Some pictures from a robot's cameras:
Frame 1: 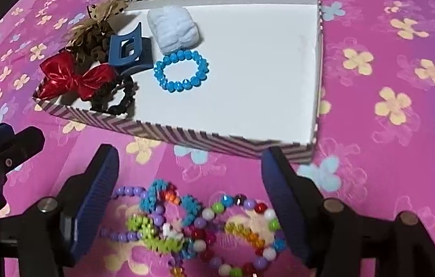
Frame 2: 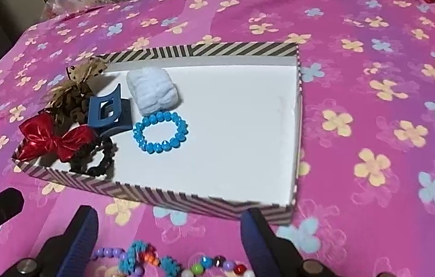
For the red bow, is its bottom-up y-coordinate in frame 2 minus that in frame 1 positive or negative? negative
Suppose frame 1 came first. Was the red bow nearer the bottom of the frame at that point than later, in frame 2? no
